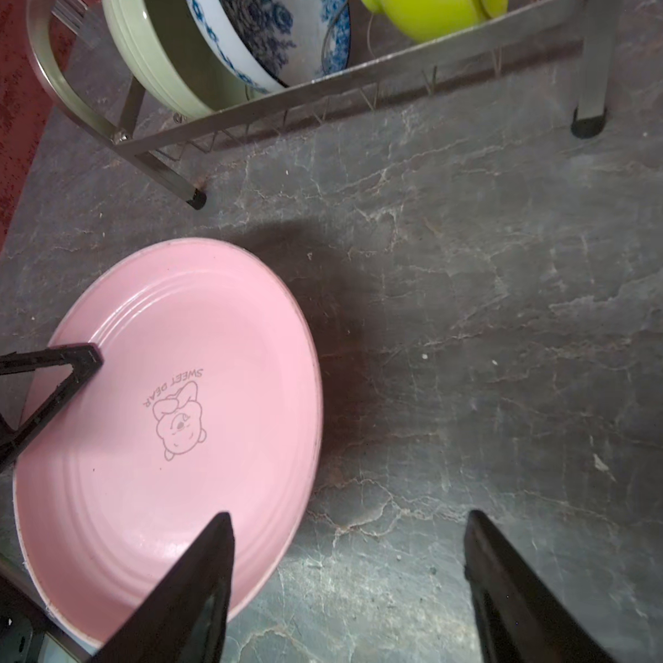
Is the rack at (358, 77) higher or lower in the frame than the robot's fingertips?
higher
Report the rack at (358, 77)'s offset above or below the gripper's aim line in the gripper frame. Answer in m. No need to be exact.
up by 0.11
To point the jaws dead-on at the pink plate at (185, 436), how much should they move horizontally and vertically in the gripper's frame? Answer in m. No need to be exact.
left by 0.10; down by 0.08
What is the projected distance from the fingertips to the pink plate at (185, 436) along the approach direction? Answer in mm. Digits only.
124
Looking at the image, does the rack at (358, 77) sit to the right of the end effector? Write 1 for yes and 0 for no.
1
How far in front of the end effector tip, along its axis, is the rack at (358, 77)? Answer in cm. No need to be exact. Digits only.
16
